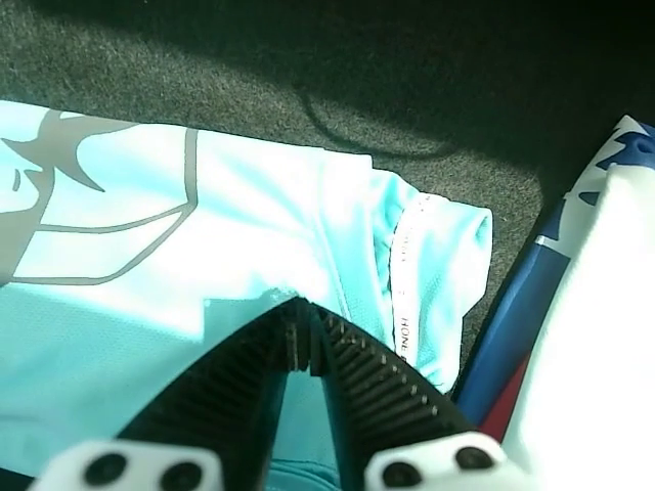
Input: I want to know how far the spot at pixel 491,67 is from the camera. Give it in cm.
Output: It's roughly 18.8 centimetres from the lens.
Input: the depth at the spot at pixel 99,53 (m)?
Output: Looks like 0.182 metres.
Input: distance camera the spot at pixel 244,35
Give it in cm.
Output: It's 18.3 centimetres away.
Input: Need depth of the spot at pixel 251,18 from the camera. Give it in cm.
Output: Depth: 18.2 centimetres.
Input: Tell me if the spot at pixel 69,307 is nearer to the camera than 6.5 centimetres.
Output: No
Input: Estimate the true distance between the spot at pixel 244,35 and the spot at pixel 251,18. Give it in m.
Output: I'd say 0.007 metres.
